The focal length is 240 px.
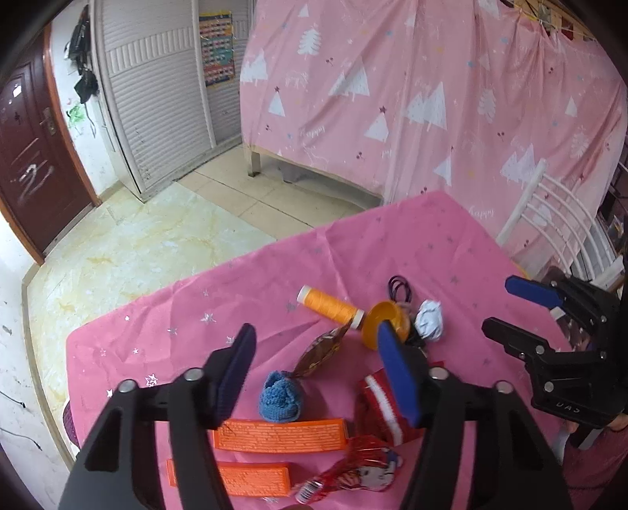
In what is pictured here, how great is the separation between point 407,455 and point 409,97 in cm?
116.6

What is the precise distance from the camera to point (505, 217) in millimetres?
866

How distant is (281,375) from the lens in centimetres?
16.2

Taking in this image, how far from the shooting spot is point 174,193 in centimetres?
151.1

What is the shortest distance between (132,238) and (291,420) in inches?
65.36

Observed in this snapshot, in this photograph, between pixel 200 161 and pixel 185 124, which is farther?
pixel 200 161

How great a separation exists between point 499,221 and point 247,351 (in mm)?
1208

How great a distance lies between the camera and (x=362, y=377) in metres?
0.178

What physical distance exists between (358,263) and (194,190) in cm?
166.9

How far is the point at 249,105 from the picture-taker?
1.179 metres

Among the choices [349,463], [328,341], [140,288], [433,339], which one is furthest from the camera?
[140,288]

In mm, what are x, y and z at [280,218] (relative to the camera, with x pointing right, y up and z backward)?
(-207, 283, -1366)

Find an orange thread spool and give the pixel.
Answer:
(330, 306)

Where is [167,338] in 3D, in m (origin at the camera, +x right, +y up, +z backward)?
(-0.137, -0.066, -0.185)

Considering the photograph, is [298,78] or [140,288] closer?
[298,78]

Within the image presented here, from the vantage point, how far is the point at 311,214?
1.396 meters

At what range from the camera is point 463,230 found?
0.288m

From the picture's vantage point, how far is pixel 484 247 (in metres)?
0.271
